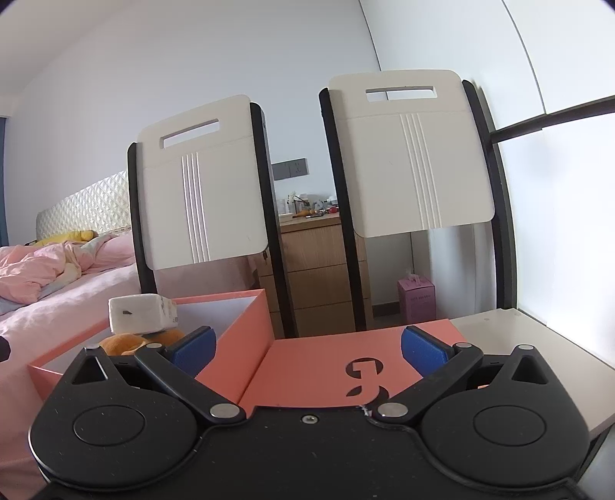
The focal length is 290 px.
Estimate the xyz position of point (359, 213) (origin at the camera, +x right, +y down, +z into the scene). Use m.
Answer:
(0.084, -0.080, 0.502)

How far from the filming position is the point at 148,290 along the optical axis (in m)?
0.563

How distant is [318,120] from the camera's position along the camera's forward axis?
1275 millimetres

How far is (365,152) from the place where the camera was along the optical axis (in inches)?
19.35

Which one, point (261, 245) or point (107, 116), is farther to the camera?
point (107, 116)

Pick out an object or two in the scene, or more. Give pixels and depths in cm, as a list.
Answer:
- small pink box [417, 300]: 110.2 cm
- flat coral lid [346, 369]: 34.9 cm
- plush [125, 342]: 29.8 cm
- tissue pack [140, 314]: 35.4 cm

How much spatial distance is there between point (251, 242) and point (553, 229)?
21.23 inches

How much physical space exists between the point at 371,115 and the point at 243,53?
3.961 feet

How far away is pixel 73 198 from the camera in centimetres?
135.9

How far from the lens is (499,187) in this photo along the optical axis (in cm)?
46.0

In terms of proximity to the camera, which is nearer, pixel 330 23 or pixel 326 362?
pixel 326 362

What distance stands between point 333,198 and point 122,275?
0.987 m

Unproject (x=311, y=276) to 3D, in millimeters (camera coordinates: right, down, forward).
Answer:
(-2, 62, 1004)

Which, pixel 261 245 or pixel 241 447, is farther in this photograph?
pixel 261 245

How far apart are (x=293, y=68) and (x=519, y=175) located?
4.088ft

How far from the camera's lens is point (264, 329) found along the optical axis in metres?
0.456

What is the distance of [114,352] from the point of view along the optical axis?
280mm

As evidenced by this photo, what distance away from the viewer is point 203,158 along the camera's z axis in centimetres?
52.5
